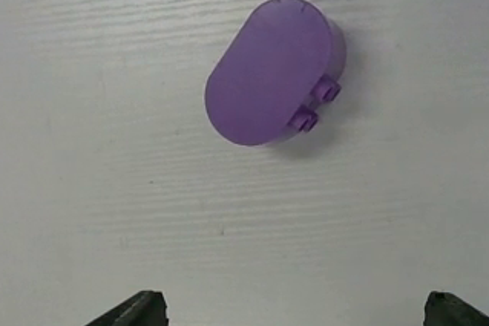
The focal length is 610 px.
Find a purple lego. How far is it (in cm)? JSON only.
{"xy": [282, 66], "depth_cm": 23.9}
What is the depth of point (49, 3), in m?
0.29
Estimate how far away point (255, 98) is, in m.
0.24
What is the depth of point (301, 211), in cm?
27.7
